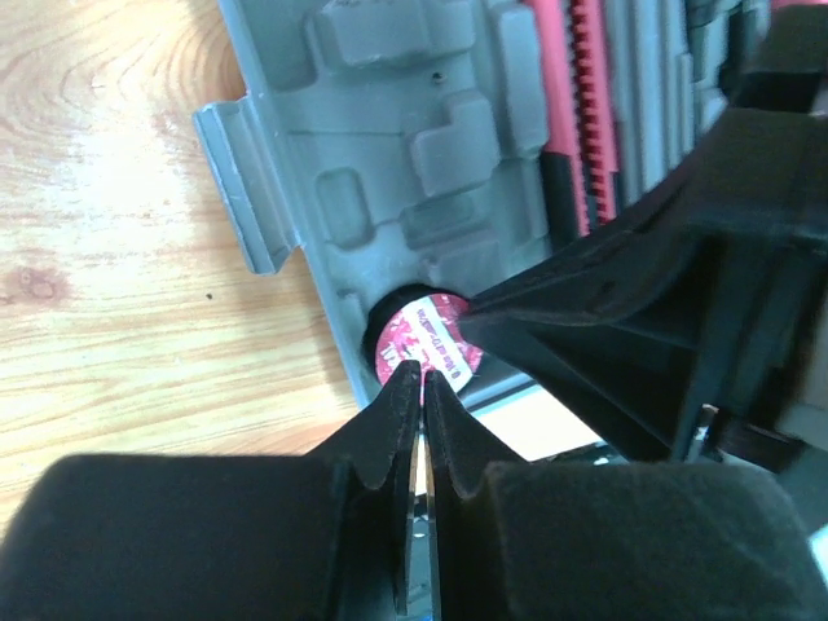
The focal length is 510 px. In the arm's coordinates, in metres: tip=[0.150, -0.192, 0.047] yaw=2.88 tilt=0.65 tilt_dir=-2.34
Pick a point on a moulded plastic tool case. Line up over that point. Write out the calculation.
Moulded plastic tool case: pixel (383, 139)
Spot straight below the gripper: (398, 351)
Gap right in the picture: about -0.002 m
Gap up in the picture: about 0.067 m
Picture right, in the arm's axes = (cos(yaw), sin(yaw)) = (cos(2.88), sin(2.88)) = (-0.966, 0.259)
Picture up, in the arm's axes = (-sin(yaw), cos(yaw)) = (-0.259, -0.966)
Move = gap right * picture right + gap up * picture up = -0.002 * (-0.966, 0.259) + 0.067 * (-0.259, -0.966) = (-0.015, -0.065) m
Target = tip + move = (0.150, -0.192) + (-0.015, -0.065) = (0.135, -0.257) m
Length of the move = sqrt((-0.015)^2 + (-0.065)^2) = 0.067 m
Lined up before the move (within 0.02 m)? 0.067 >= 0.02, so no
